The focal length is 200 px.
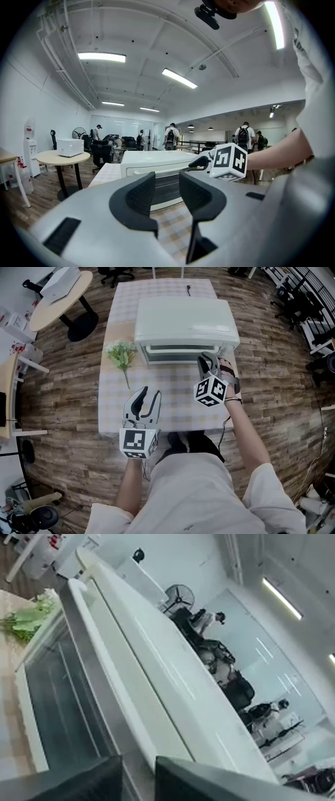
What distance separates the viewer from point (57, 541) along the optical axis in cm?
185.3

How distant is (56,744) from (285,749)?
18.383 ft

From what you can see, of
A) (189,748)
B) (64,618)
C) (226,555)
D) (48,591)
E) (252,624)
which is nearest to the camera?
(189,748)

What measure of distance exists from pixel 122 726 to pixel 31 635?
1.260ft

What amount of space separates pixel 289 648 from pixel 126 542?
4.530m

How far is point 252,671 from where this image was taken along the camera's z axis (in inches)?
193.76

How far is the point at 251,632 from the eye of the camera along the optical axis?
506.9 cm

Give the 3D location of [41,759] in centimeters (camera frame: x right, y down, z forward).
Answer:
(-17.6, 13.5, 23.0)

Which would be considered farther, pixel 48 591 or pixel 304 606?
pixel 304 606

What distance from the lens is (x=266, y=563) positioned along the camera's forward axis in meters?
4.690

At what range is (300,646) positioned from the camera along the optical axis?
15.285 ft

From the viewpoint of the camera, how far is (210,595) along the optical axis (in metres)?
5.620

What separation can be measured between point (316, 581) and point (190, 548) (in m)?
2.856

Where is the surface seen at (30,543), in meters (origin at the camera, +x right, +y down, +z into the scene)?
(-1.186, -1.116, 1.307)

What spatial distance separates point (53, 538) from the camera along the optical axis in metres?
1.796

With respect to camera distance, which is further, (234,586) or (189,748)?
(234,586)

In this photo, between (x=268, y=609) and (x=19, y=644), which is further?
(x=268, y=609)

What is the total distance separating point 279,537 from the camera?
357.8 centimetres

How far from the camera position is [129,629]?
0.193 metres

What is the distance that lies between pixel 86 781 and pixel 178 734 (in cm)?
8.5

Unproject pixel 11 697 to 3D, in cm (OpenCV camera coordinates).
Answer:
(-27.3, 5.6, 27.9)

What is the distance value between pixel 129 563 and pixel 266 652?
4443 mm

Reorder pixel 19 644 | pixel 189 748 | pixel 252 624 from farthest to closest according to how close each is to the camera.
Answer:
pixel 252 624 → pixel 19 644 → pixel 189 748
